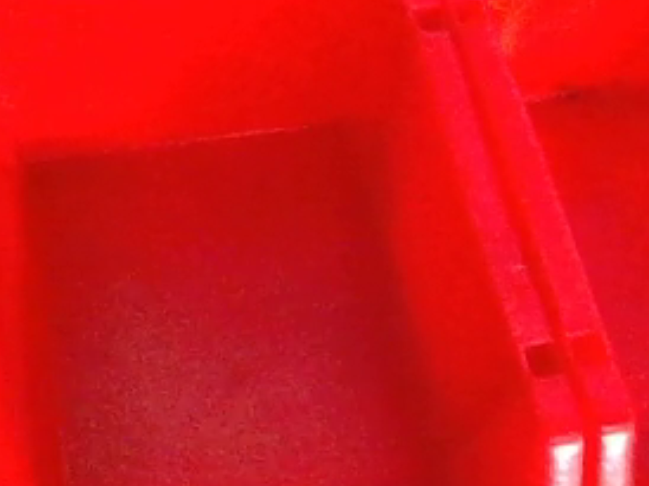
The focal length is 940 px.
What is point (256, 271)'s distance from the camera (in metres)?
0.274

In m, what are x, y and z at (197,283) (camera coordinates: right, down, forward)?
(-0.036, 0.012, 0.271)

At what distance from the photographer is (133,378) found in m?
0.256

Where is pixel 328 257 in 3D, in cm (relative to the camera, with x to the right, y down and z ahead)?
(0.1, 0.4, 27.8)

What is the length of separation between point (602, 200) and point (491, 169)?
0.102 metres

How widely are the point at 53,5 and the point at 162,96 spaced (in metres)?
0.046

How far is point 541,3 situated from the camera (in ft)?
0.875

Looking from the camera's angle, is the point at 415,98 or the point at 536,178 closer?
the point at 536,178

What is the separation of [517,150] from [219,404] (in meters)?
0.107

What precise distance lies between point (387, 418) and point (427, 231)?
5.6 centimetres

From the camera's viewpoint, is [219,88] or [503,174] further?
[219,88]

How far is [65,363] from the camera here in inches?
10.05

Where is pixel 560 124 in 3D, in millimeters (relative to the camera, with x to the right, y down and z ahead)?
(79, -39, 307)

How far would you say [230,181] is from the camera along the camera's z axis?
287mm

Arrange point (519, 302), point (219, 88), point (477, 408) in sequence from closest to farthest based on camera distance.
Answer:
1. point (519, 302)
2. point (477, 408)
3. point (219, 88)

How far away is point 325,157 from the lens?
29.3 cm

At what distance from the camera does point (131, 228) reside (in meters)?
0.277

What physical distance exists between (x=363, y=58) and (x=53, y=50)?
0.273 feet

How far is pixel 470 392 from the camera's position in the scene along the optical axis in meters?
0.219

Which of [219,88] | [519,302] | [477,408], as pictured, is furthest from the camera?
[219,88]

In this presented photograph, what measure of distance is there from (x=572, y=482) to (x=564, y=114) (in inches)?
6.23

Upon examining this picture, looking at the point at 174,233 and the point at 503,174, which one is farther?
the point at 174,233

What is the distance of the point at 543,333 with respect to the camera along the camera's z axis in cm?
18.9
